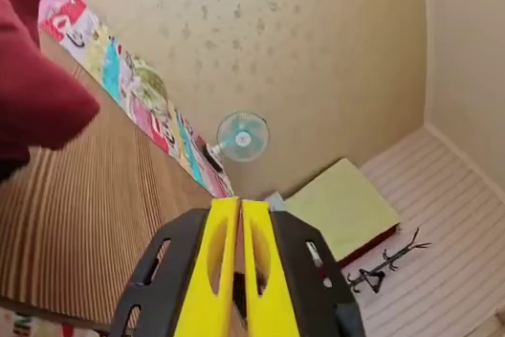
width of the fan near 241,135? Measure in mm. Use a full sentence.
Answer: Side to side, the width of the fan near 241,135 is about 433 mm.
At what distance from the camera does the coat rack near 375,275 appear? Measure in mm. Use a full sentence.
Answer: In camera coordinates, the coat rack near 375,275 has a depth of 2846 mm.
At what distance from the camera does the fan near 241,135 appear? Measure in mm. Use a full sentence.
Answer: The fan near 241,135 is at a depth of 2166 mm.
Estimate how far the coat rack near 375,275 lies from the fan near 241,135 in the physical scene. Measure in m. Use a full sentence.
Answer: A straight line from the fan near 241,135 to the coat rack near 375,275 would be 2.168 m long.
